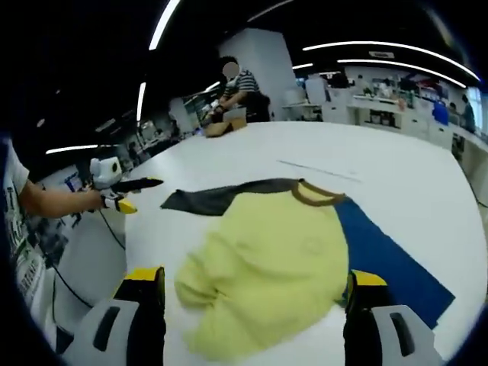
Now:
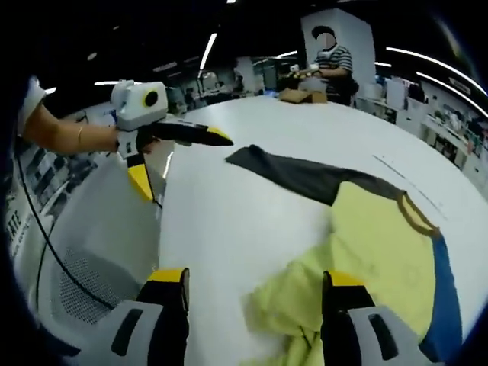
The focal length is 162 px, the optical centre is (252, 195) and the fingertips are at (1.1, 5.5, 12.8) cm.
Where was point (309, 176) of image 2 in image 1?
[218, 199]
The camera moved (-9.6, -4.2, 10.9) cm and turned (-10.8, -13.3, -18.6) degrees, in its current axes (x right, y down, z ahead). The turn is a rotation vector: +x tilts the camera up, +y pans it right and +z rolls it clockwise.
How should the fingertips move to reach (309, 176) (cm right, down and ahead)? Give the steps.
In image 1: (218, 199)
Lens distortion: too large to triangulate
Depth ≈ 30.9 cm
Right of the camera ≈ 11.6 cm
Down from the camera ≈ -3.8 cm
Offset = (right, down, depth) - fingertips = (11.6, -3.8, 30.9) - (1.1, 5.5, 12.8) = (10.5, -9.3, 18.1) cm
Would closing now pinch that exact spot? no
